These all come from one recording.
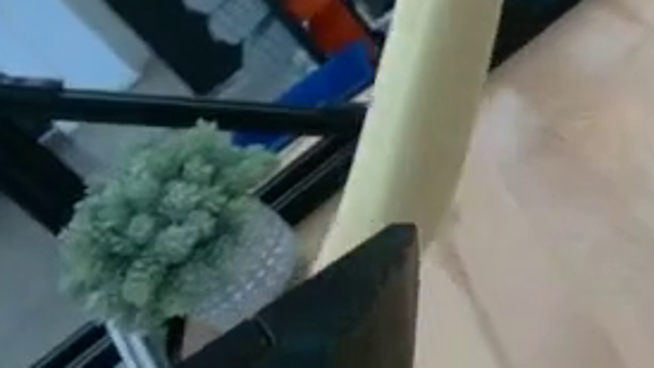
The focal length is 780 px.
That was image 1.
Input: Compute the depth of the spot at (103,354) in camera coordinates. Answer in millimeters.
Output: 708
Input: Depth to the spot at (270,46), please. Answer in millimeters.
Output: 2842
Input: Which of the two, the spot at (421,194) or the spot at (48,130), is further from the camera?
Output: spot at (48,130)
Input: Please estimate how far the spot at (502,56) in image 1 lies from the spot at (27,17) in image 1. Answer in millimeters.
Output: 4828
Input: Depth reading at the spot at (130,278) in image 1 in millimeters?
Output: 526
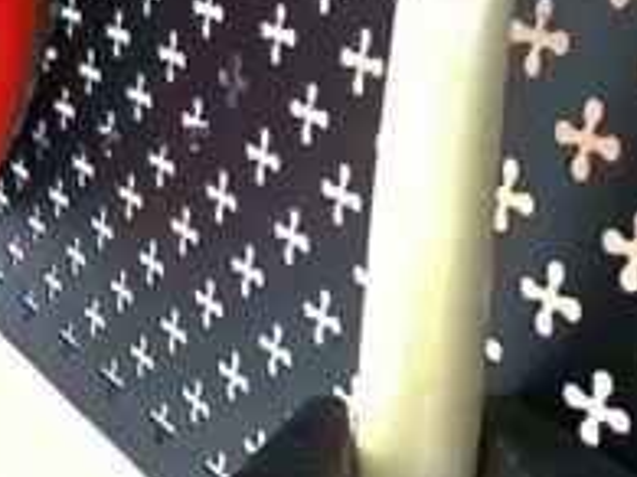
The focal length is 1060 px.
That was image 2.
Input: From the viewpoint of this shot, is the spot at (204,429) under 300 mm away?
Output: Yes.
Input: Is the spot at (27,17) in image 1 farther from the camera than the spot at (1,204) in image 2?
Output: Yes.
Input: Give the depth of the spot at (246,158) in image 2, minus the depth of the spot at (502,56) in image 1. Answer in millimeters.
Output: -479
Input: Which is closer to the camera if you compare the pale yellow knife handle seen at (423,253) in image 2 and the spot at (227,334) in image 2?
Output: pale yellow knife handle seen at (423,253) in image 2
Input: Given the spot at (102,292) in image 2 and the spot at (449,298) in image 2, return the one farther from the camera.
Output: spot at (102,292) in image 2
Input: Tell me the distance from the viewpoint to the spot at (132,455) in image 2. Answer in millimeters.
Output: 174
